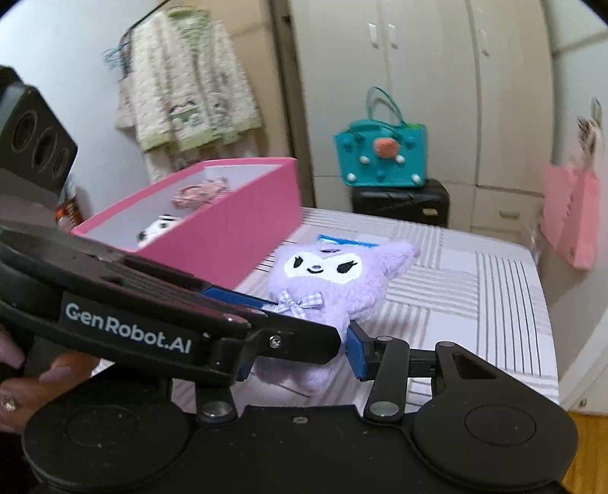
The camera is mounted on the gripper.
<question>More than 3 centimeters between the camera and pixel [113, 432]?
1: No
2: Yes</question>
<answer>2</answer>
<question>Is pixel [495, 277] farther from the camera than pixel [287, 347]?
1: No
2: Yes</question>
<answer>2</answer>
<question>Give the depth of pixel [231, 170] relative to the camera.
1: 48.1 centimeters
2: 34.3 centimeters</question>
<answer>1</answer>
